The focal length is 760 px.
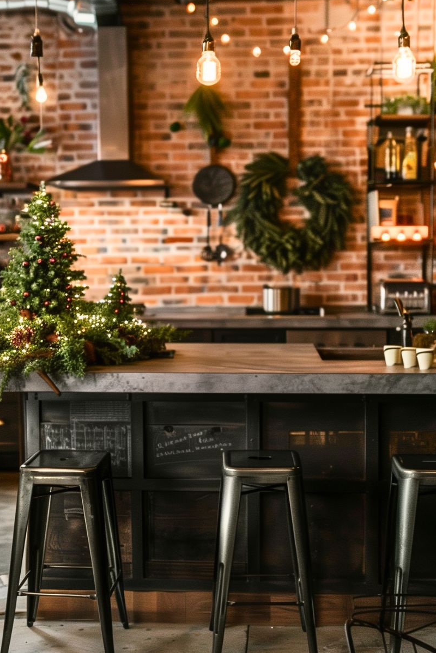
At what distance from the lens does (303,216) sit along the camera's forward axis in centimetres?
613

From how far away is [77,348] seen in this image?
3099 mm

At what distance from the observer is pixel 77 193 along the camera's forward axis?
617 cm

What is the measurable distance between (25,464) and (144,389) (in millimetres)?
543

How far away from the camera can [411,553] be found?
3.06 m

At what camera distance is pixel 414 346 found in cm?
344

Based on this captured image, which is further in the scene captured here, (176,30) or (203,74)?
(176,30)

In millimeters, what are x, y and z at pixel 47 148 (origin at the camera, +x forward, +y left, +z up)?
(6130, 1382, 1438)

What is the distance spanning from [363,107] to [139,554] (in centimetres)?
408

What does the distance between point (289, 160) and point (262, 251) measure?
2.54ft

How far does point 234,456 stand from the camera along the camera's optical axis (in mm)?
2968

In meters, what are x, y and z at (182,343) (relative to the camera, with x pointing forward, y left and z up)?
(4.18, 0.19, -0.09)

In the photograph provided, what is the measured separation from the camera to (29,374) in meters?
3.21

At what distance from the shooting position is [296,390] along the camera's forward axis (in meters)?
3.08

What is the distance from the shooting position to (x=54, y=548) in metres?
3.37

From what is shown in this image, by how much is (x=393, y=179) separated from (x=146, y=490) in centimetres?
336

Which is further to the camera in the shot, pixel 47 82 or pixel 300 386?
pixel 47 82

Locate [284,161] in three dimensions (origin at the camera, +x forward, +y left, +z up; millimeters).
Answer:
(6010, -531, 1315)

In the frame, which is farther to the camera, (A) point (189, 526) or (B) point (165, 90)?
(B) point (165, 90)

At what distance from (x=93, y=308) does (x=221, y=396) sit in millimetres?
760

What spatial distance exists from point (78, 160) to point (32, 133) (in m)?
0.42
